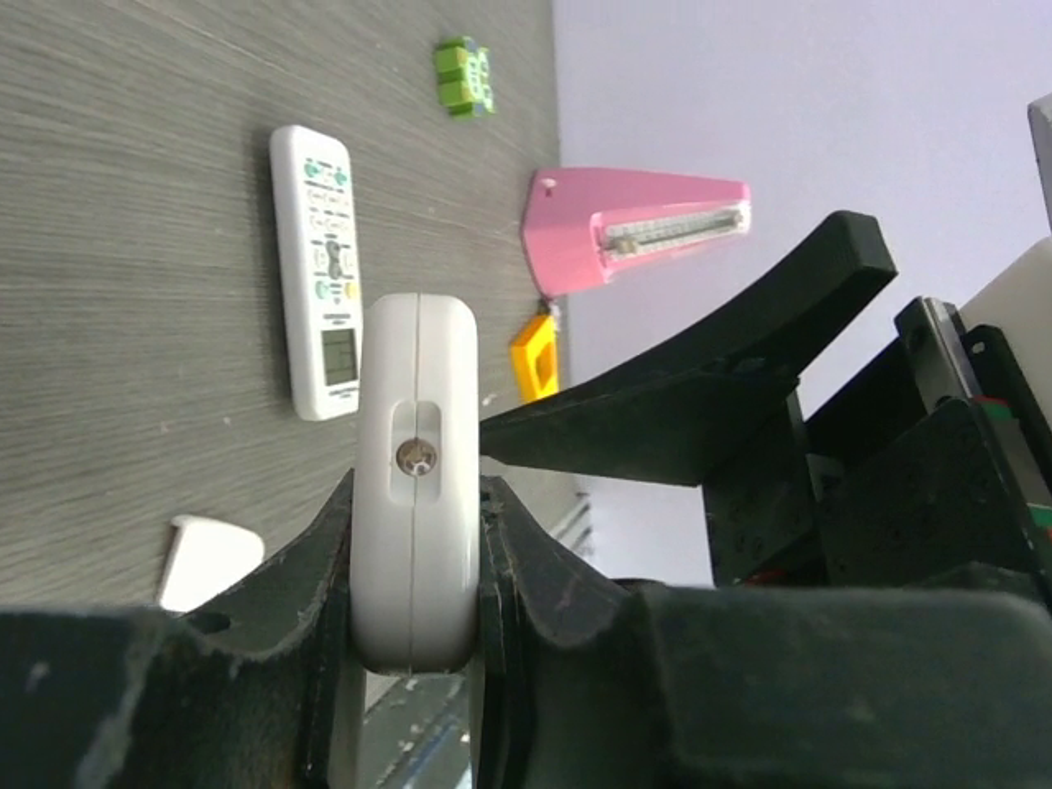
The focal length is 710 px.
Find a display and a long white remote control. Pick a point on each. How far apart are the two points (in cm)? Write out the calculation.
Display: at (337, 337), depth ≈ 33.5 cm
Long white remote control: at (313, 196), depth ≈ 31.8 cm
Difference in the image plane ≈ 6.3 cm
Depth difference = 33.5 - 31.8 = 1.7 cm
Distance = √(difference in the image plane² + depth difference²) = √(6.3² + 1.7²) = 6.5 cm
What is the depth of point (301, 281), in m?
0.313
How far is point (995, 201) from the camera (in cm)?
69.7
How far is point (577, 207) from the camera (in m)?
0.674
